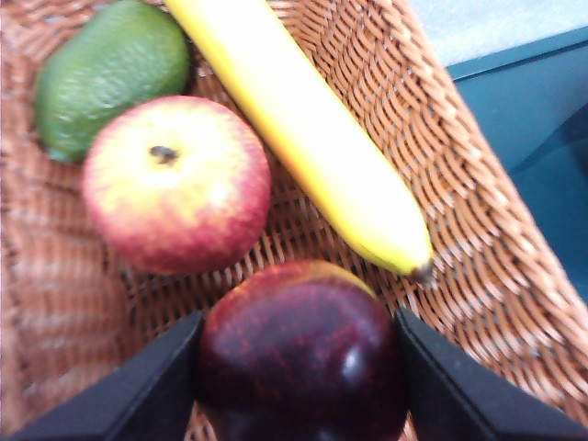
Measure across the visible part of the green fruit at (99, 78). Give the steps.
Actual size ≈ 7.6 cm
Endpoints: (34, 122), (178, 26)
Apparent size = √((178 − 34)² + (122 − 26)²) = 173 px
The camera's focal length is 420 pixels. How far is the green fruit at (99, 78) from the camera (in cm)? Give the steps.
Distance from the camera = focal length × actual size ÷ apparent size = 420 × 7.6 ÷ 173 = 18.5 cm
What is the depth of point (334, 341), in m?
0.097
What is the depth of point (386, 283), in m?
0.200
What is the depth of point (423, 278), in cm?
16.9
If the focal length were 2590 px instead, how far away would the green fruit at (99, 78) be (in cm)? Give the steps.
Distance from the camera = focal length × actual size ÷ apparent size = 2590 × 7.6 ÷ 173 = 113.8 cm
